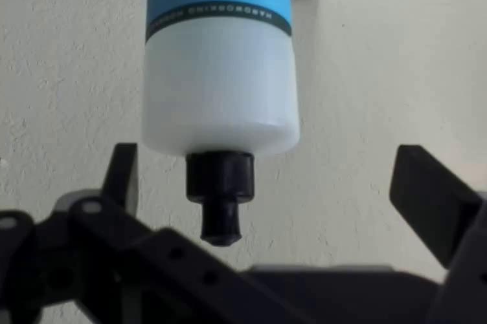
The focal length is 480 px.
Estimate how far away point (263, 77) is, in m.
0.174
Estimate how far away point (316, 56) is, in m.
0.410
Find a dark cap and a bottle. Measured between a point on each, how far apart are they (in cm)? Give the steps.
Dark cap: at (218, 170), depth: about 17.5 cm
Bottle: at (221, 120), depth: about 16.8 cm
Difference across the image: about 1.9 cm
Depth difference = 17.5 - 16.8 = 0.7 cm
Straight-line distance = sqrt(difference across the image^2 + depth difference^2) = sqrt(1.9^2 + 0.7^2) = 2.0 cm
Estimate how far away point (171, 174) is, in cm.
34.3
